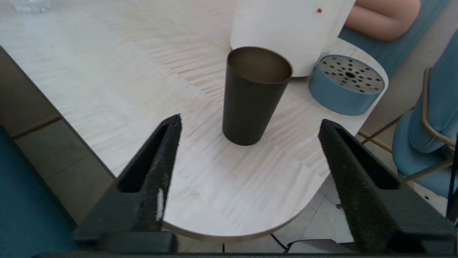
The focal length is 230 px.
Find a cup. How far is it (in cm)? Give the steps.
Location: (258, 69)
Edges: (225, 135), (267, 49)
Apparent size = sqrt((267 - 225)^2 + (135 - 49)^2) = 96 px
Real size ≈ 12.9 cm
Distance = focal length * real size / apparent size = 230 * 12.9 / 96 = 30.9 cm
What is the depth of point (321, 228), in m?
1.09
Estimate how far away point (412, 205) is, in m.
0.08
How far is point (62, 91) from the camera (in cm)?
36.6
